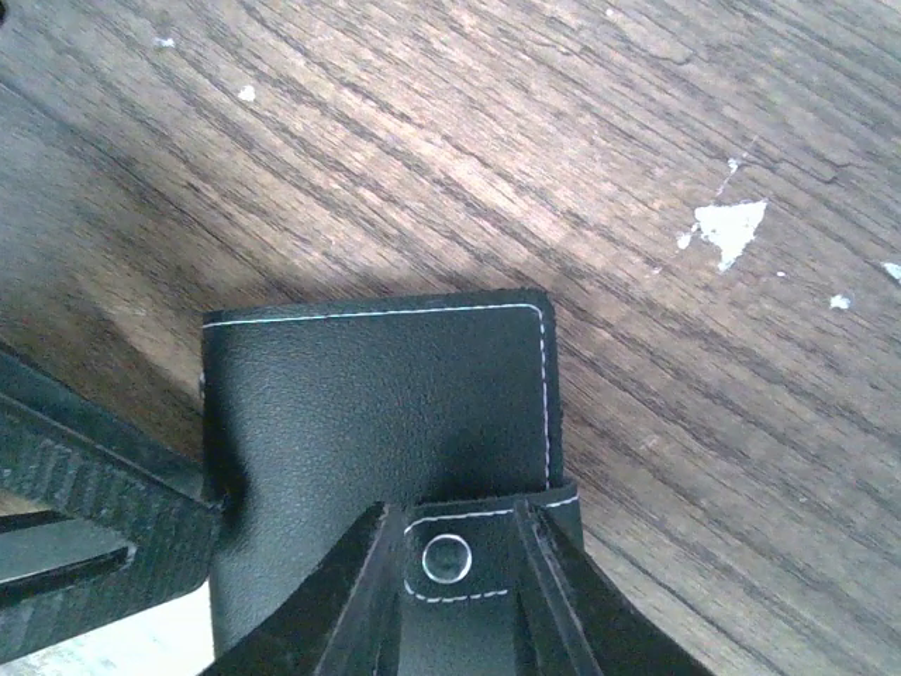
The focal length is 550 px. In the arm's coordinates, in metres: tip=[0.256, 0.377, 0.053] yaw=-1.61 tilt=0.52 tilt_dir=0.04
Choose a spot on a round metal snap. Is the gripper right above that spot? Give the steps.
Round metal snap: pixel (445, 555)
Spot straight below the gripper: (458, 525)
Gap right in the image ≈ -0.002 m
Gap up in the image ≈ -0.006 m
Image right, in the arm's axes = (cos(yaw), sin(yaw)) = (cos(-1.61), sin(-1.61)) = (-0.039, -0.999)
Image up, in the arm's axes = (-sin(yaw), cos(yaw)) = (0.999, -0.039)
Move = gap right × image right + gap up × image up = -0.002 × (-0.039, -0.999) + (-0.006) × (0.999, -0.039) = (-0.006, 0.002) m
Goal = tip + move = (0.256, 0.377) + (-0.006, 0.002) = (0.250, 0.379) m
Distance to move = √((-0.006)² + 0.002²) = 0.006 m
Lined up (within 0.02 m)? 0.006 < 0.02, so yes
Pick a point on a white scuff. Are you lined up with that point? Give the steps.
White scuff: pixel (727, 226)
Spot straight below the gripper: (458, 525)
Gap right in the image ≈ 0.064 m
Gap up in the image ≈ 0.064 m
Image right, in the arm's axes = (cos(yaw), sin(yaw)) = (cos(-1.61), sin(-1.61)) = (-0.039, -0.999)
Image up, in the arm's axes = (-sin(yaw), cos(yaw)) = (0.999, -0.039)
Move = gap right × image right + gap up × image up = 0.064 × (-0.039, -0.999) + 0.064 × (0.999, -0.039) = (0.061, -0.066) m
Goal = tip + move = (0.256, 0.377) + (0.061, -0.066) = (0.317, 0.311) m
Distance to move = √(0.061² + (-0.066)²) = 0.090 m
Lined up (within 0.02 m)? 0.090 ≥ 0.02, so no
